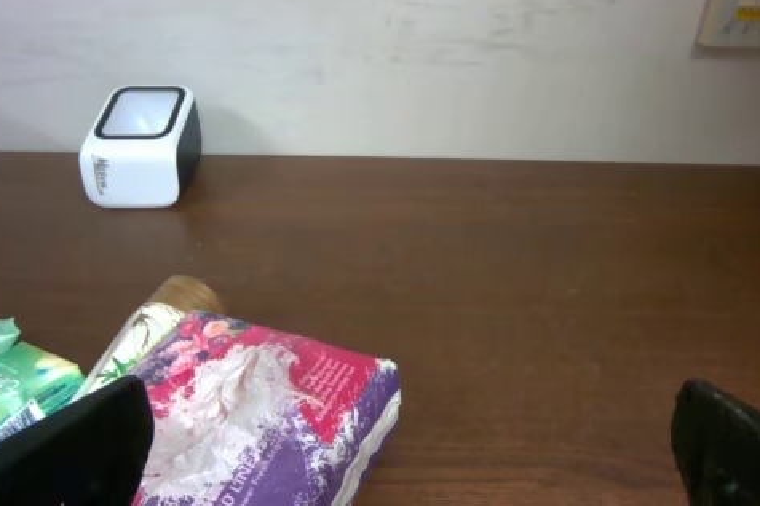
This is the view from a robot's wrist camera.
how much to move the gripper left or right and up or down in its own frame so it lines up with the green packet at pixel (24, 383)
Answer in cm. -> The gripper should go 20 centimeters to the left and 12 centimeters down.
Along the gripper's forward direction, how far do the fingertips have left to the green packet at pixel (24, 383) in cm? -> 14 centimeters along the approach axis.
